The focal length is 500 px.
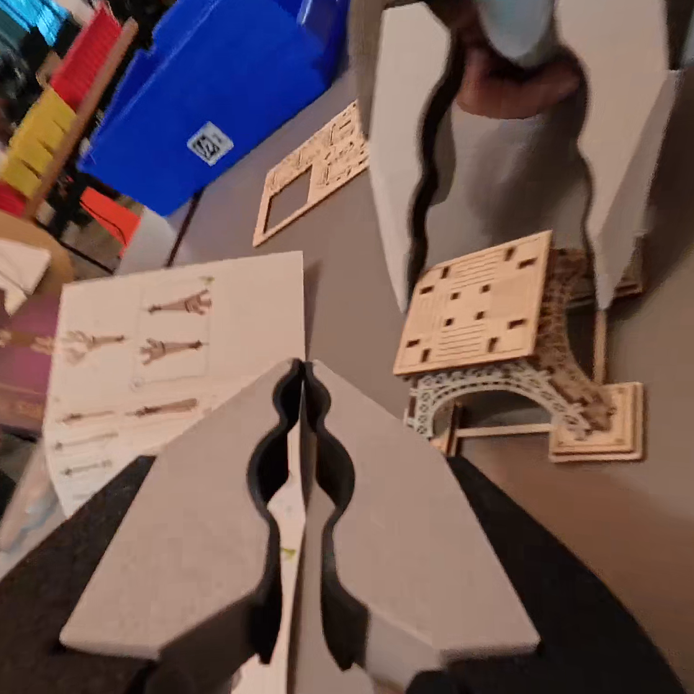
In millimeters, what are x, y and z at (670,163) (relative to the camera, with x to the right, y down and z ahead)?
(114, -62, 203)

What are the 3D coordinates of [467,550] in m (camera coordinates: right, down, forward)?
(0.018, 0.032, 0.076)

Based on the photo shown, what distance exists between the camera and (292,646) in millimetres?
186

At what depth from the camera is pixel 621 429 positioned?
0.156 metres

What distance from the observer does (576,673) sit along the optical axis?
0.059 meters

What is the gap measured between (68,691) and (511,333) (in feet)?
0.453

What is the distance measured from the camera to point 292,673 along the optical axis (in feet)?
0.590

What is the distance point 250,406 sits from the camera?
109 mm

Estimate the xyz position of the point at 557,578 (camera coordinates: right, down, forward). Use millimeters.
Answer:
(30, 35, 73)

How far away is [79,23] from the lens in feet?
15.728

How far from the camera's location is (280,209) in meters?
0.407

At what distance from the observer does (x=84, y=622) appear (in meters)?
0.059

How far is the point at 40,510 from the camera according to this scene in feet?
1.347
